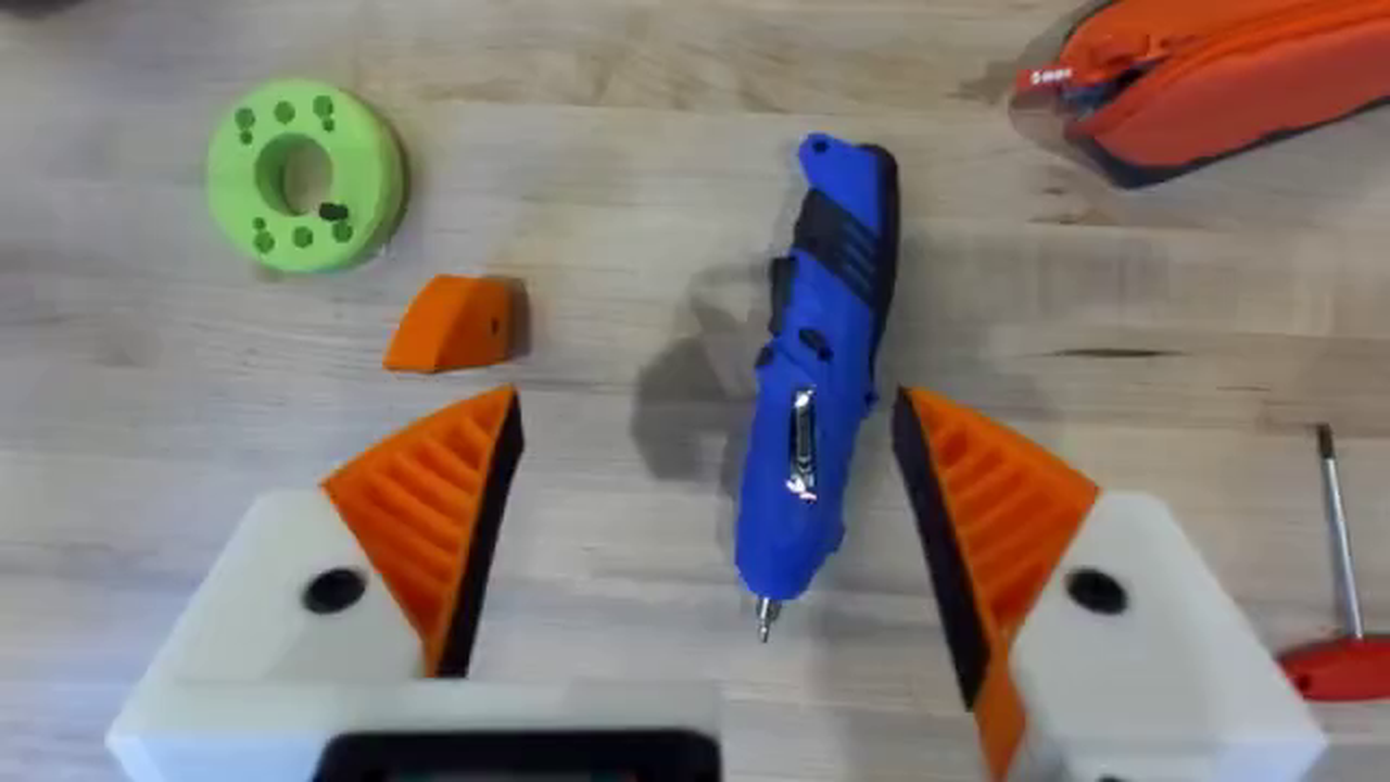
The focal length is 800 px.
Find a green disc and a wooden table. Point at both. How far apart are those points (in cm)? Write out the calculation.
Green disc: pixel (305, 177), depth ≈ 38.5 cm
Wooden table: pixel (563, 87), depth ≈ 37.7 cm
Gap across the image ≈ 13.3 cm
Depth gap = 38.5 - 37.7 = 0.8 cm
Distance = √(gap across the image² + depth gap²) = √(13.3² + 0.8²) = 13.3 cm
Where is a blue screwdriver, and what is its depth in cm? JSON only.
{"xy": [815, 392], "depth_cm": 33.7}
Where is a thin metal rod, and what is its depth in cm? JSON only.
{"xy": [1336, 533], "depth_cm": 36.9}
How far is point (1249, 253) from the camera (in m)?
0.364
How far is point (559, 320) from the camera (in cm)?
38.5
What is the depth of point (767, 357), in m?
0.348
